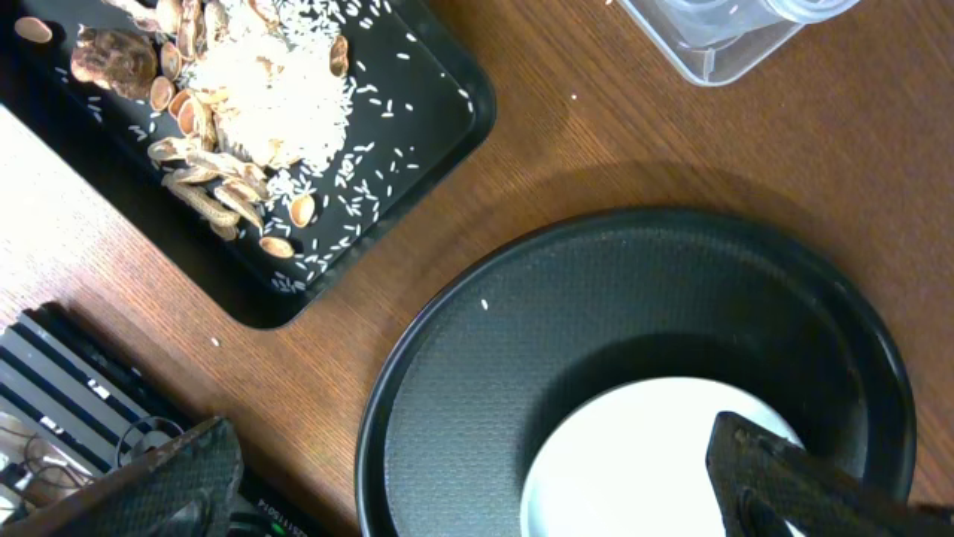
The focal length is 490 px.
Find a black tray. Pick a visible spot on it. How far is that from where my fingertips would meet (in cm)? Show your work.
Where the fingertips would meet: at (474, 441), depth ≈ 9.5 cm
Black tray: at (634, 296), depth ≈ 30.8 cm
Ahead = object depth − fingertip depth = 30.8 − 9.5 = 21.3 cm
Right of the fingertips ≈ 10.0 cm
Down from the fingertips ≈ -1.7 cm
Distance = √(ahead² + right² + down²) = √(21.3² + 10.0² + (-1.7)²) = 23.6 cm
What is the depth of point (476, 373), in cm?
31.8
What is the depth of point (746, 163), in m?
0.30
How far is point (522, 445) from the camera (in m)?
0.33
